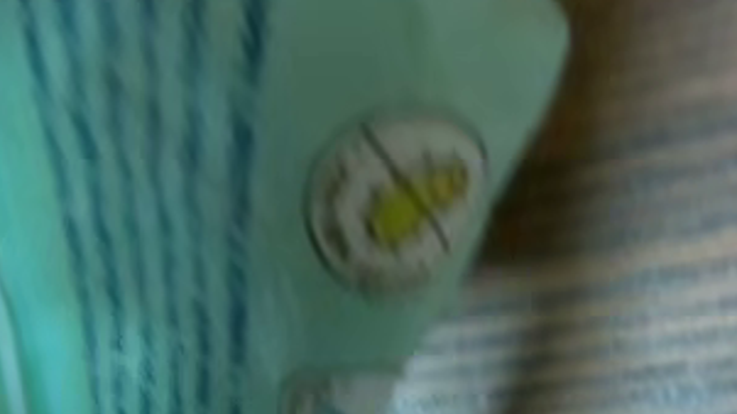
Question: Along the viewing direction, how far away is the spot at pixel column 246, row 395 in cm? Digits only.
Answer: 8.3

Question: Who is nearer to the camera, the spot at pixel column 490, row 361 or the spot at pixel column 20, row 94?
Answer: spot at pixel column 20, row 94

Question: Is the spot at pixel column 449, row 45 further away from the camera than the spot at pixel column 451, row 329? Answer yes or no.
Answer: No

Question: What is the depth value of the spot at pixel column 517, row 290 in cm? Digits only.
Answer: 9.1

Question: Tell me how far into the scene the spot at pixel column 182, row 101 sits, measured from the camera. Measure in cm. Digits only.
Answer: 7.2

